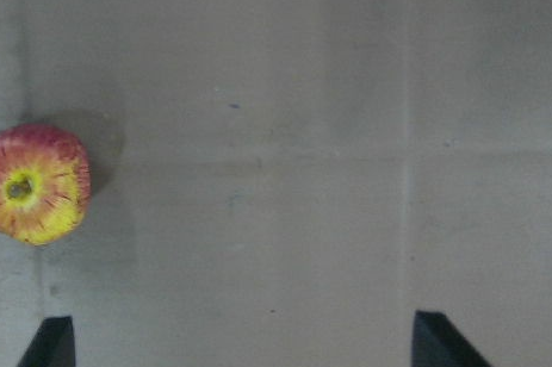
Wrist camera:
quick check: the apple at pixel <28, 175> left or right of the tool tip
The apple at pixel <28, 175>? left.

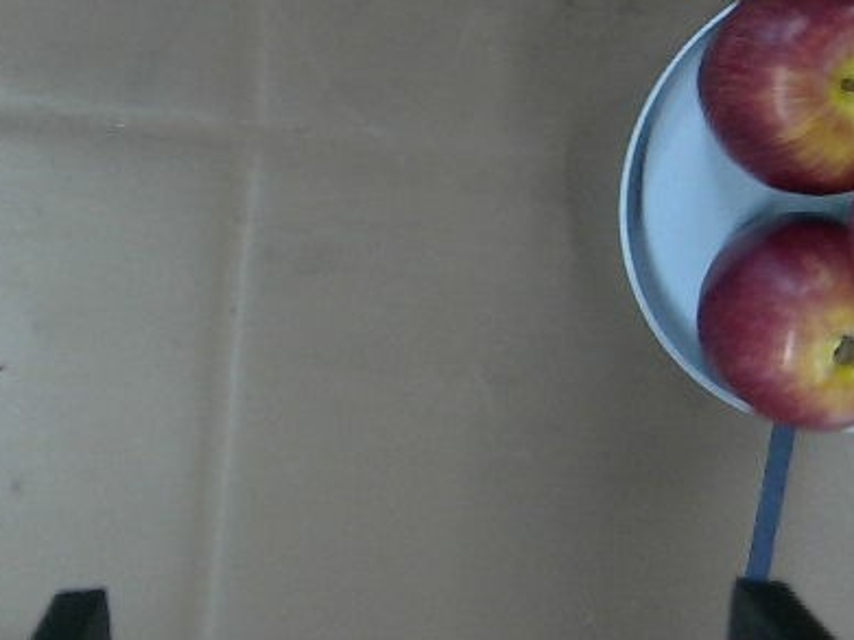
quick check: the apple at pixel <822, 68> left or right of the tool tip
The apple at pixel <822, 68>? right.

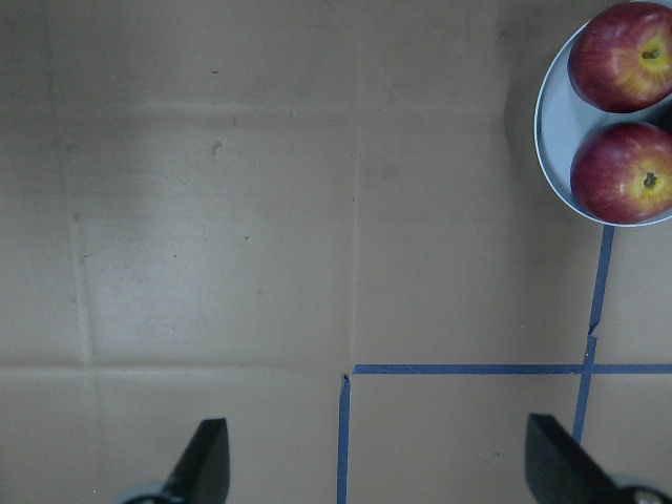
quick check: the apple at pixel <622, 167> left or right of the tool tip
The apple at pixel <622, 167>? right.

